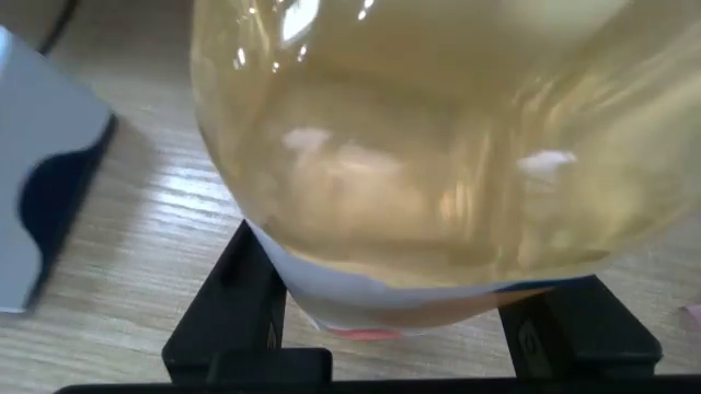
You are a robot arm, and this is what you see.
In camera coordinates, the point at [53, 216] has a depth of 182 mm.
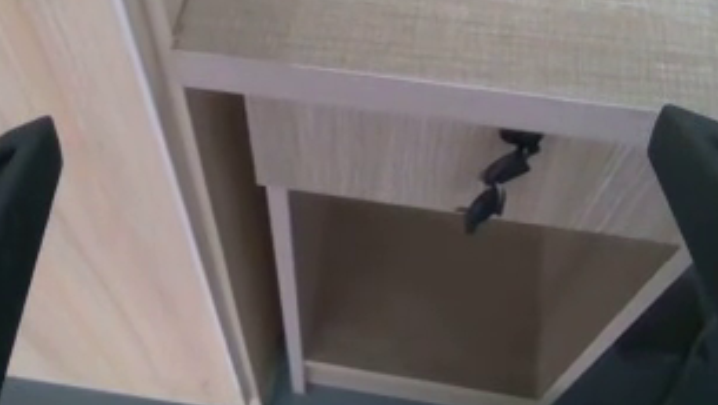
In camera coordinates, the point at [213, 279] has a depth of 560 mm.
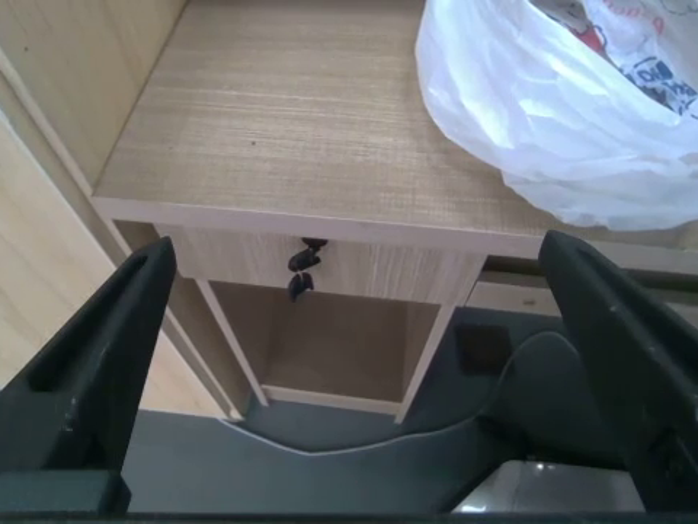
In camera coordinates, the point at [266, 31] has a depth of 462 mm.
